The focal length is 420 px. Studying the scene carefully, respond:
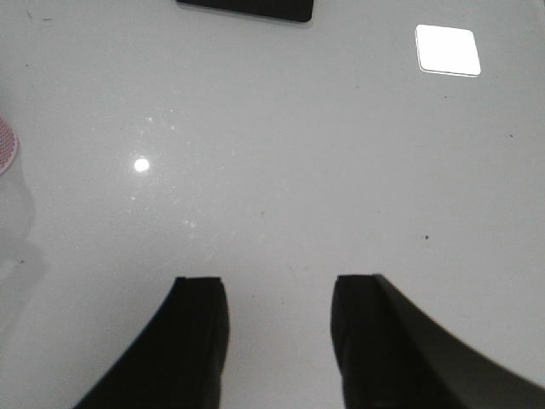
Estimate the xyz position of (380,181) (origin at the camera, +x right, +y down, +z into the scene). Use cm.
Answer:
(10.7, -1.2, 40.5)

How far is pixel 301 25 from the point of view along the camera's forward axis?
497 mm

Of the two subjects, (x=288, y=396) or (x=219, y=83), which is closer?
(x=288, y=396)

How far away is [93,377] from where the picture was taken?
0.309 metres

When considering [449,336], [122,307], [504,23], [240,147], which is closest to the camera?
[449,336]

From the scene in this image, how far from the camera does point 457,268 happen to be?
0.370 metres

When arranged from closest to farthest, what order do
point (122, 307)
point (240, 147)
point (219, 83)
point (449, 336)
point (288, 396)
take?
point (449, 336)
point (288, 396)
point (122, 307)
point (240, 147)
point (219, 83)

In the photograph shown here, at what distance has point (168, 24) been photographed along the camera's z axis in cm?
48.0

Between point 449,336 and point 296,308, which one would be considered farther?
point 296,308

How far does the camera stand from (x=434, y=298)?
35.6 centimetres

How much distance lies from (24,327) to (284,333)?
0.199 metres

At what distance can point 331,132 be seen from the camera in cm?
42.8

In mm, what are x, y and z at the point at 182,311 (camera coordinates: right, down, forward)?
(-20, 26, 95)

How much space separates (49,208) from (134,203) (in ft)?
0.231

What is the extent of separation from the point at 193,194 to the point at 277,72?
172mm

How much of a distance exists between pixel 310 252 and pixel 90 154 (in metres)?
0.223

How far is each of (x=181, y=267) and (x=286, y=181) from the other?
0.125 metres

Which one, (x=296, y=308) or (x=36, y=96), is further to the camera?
(x=36, y=96)

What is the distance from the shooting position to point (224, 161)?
40.2cm

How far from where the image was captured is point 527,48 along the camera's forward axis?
0.510 metres

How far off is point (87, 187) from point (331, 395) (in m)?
0.269

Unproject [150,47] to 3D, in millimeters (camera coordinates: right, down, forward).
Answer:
(-131, -161, 461)

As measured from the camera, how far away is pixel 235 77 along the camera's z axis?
17.76 inches
